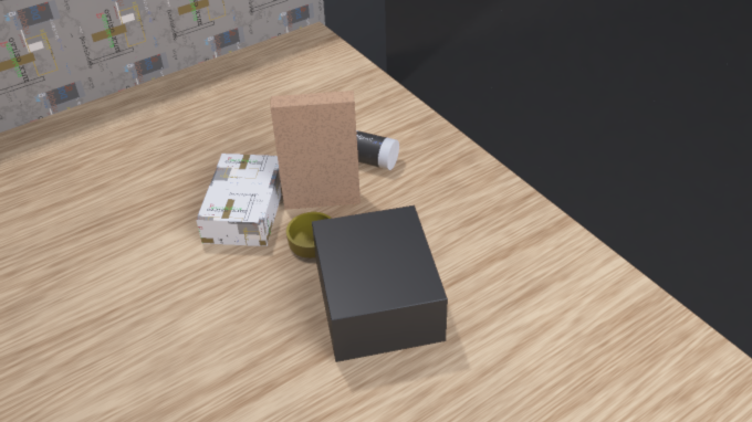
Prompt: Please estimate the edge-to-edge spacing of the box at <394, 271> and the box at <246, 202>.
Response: 7.7 cm

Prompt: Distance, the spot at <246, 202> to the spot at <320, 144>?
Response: 13.1 cm

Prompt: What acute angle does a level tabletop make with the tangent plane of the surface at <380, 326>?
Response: 90°

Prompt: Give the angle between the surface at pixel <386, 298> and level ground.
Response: 0°

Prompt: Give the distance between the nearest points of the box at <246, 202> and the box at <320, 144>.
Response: 0.6 cm

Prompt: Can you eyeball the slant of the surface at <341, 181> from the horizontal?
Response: 90°

